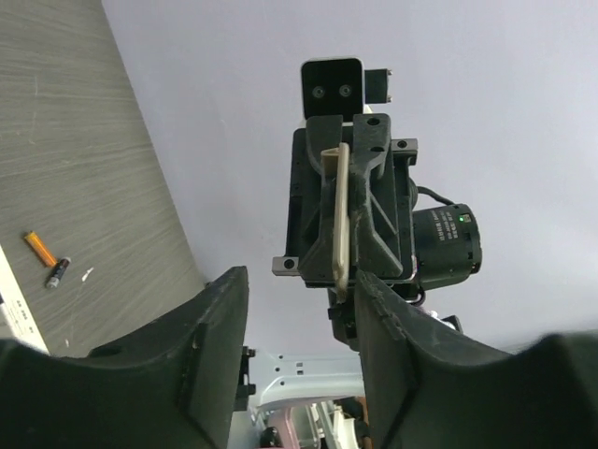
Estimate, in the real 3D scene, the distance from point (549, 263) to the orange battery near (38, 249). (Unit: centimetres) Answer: 83.0 cm.
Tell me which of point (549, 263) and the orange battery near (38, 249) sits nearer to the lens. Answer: The orange battery near (38, 249).
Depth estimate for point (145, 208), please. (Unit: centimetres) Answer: 66.8 cm.
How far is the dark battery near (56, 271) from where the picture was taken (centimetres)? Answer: 45.0 cm.
